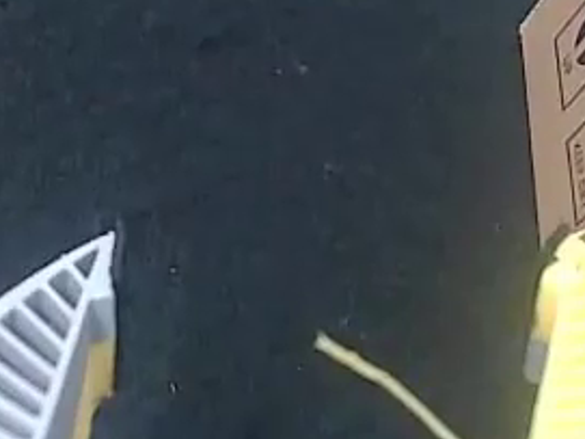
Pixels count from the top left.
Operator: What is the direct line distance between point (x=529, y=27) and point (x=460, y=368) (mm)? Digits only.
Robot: 103
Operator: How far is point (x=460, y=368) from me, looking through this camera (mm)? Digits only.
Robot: 212
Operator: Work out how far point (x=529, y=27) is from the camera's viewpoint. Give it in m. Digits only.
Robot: 0.266
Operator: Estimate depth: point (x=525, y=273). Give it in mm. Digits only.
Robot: 230
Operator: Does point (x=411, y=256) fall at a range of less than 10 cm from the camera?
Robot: no
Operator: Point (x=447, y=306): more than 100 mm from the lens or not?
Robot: yes
